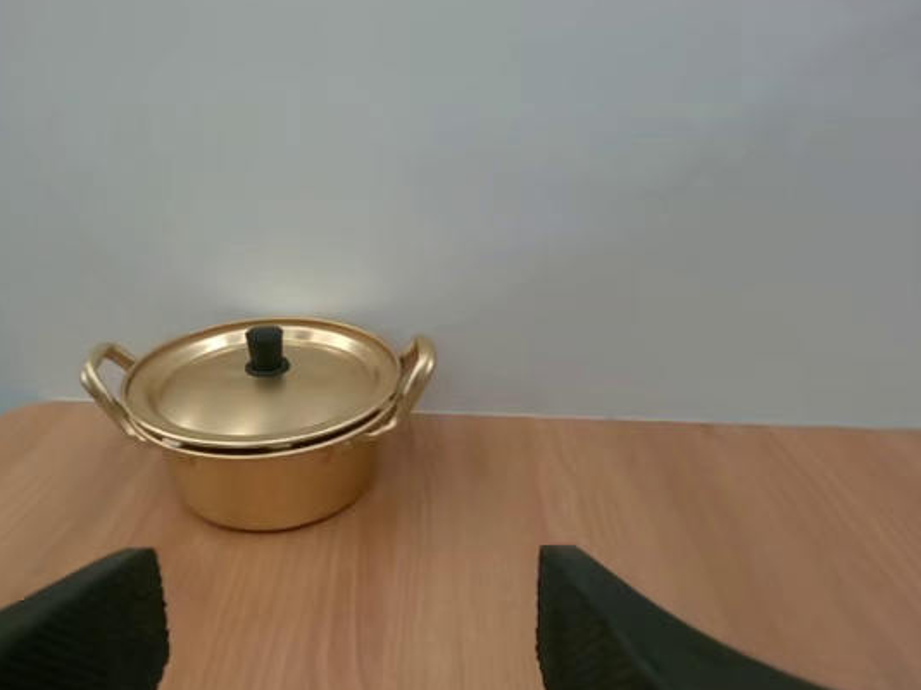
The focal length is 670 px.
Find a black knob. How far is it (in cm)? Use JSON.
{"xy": [268, 351], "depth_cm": 40.3}
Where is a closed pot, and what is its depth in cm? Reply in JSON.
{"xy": [269, 426], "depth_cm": 36.7}
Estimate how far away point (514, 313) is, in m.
0.48
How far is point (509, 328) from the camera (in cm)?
49.1
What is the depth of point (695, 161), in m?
0.43
